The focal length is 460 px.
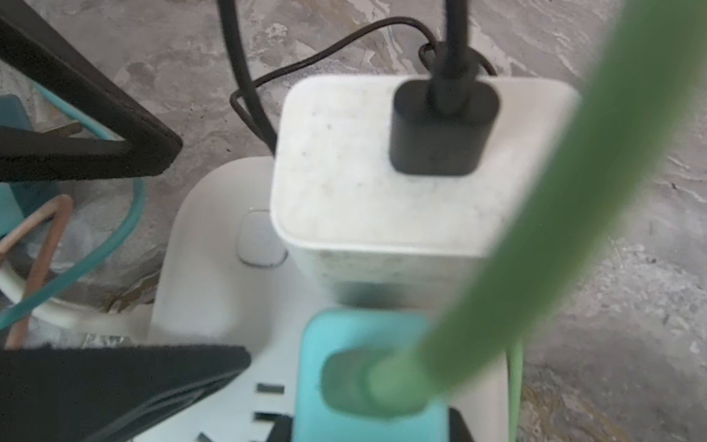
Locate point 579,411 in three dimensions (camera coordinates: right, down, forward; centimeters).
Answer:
(7.0, 5.4, 14.6)

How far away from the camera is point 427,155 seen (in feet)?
0.227

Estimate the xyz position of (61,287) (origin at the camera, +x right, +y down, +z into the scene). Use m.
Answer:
(-0.102, 0.021, 0.162)

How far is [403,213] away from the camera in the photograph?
73 mm

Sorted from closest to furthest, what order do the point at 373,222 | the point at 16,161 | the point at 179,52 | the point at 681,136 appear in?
the point at 373,222 < the point at 16,161 < the point at 681,136 < the point at 179,52

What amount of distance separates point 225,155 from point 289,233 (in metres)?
0.113

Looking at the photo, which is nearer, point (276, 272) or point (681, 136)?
point (276, 272)

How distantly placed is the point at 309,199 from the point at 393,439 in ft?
0.126

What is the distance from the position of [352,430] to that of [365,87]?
54 mm

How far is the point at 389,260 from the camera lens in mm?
76

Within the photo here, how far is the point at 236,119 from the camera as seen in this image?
18.0cm

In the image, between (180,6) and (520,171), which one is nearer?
(520,171)

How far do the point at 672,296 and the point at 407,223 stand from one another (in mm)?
128

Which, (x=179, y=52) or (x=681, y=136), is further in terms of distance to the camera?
(x=179, y=52)

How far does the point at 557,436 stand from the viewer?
145mm

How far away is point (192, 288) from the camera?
0.432 ft

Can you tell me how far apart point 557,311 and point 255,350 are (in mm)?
98

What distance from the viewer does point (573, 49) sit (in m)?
0.180

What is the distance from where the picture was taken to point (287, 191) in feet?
0.248

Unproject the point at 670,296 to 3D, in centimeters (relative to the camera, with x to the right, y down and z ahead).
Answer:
(10.5, 2.3, 15.3)

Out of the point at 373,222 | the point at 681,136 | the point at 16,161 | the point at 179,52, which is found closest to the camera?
the point at 373,222

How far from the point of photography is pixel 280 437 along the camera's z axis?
0.088 metres

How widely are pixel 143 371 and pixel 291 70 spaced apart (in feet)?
0.428
